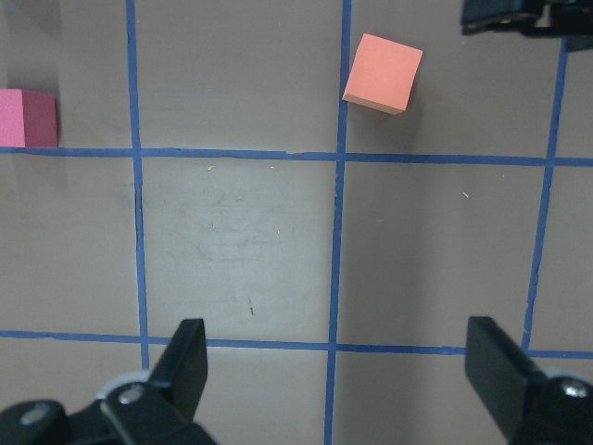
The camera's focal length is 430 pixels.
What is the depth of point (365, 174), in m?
0.51
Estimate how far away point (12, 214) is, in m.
0.53
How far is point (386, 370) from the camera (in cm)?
55.0
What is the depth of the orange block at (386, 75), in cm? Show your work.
Physical span ≈ 6.1 cm
Opposite edges: (352, 65), (411, 83)
Span in pixels = √((411 - 352)² + (83 - 65)²) = 62 px
Depth = focal length × physical span / span in pixels = 430 × 6.1 / 62 = 42.3 cm
